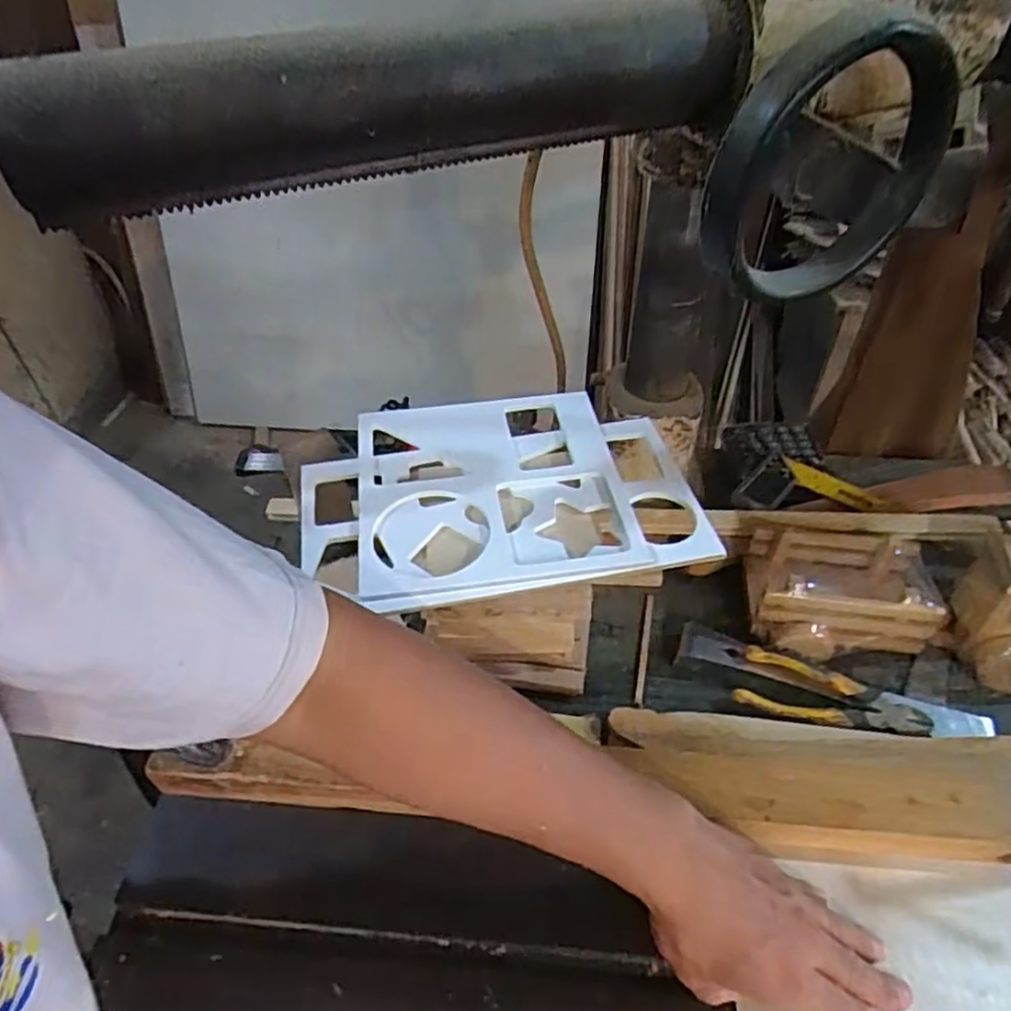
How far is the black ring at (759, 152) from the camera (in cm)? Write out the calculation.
Edge pixels: (918, 16), (750, 297)
True size ≈ 18.0 cm
Size in pixels = √((918 - 750)² + (297 - 16)²) = 327 px
Focal length ≈ 700 px
Distance = focal length · true size / size in pixels = 700 · 18.0 / 327 = 38.5 cm
